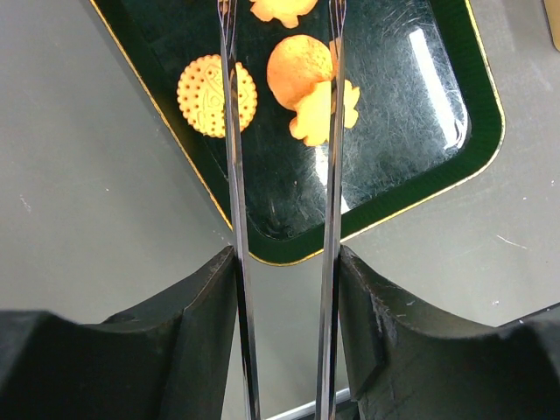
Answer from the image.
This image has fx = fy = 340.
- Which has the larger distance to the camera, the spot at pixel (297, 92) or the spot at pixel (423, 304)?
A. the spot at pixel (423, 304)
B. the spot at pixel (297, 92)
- B
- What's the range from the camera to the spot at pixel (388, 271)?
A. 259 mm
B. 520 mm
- A
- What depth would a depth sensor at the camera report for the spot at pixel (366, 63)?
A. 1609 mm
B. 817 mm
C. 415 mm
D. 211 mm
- D
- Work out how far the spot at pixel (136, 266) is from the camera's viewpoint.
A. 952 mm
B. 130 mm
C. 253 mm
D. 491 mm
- C
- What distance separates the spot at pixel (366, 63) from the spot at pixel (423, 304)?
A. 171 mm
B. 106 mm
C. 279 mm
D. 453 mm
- A
